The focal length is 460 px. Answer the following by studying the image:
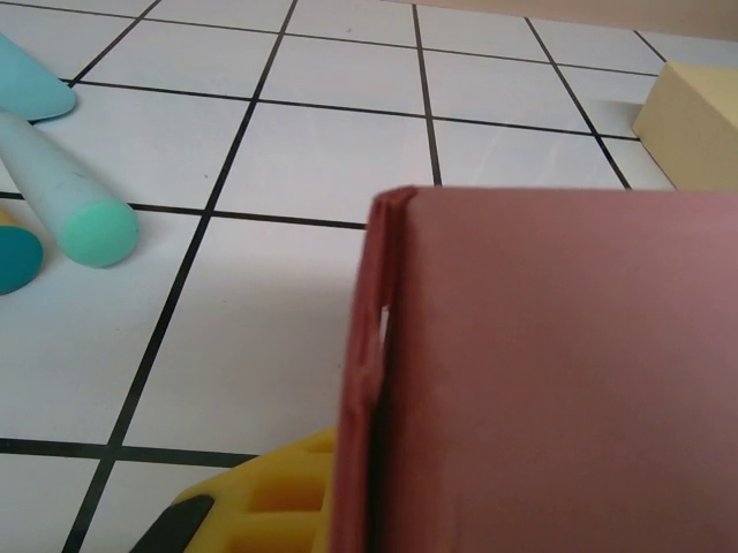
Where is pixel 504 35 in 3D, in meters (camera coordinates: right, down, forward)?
(0.111, -0.197, 0.365)

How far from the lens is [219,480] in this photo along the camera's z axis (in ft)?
0.22

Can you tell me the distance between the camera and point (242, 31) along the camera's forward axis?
1.048ft

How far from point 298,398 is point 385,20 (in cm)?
33.3

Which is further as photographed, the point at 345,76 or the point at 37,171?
the point at 345,76

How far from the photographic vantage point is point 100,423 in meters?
0.13

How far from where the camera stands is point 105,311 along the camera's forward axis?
0.15m

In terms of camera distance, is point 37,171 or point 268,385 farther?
point 37,171

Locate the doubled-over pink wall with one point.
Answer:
[554, 381]

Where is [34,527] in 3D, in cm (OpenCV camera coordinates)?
(-8.0, 5.9, 10.8)

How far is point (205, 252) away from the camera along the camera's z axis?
0.17 m

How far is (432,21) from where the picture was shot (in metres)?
0.37

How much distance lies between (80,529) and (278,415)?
0.05 meters

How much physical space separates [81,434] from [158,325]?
3.9 cm

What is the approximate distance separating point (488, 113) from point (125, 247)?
213 millimetres

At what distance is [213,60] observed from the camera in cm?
28.5

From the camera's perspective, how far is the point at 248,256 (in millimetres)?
175

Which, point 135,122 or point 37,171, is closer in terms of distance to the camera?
point 37,171
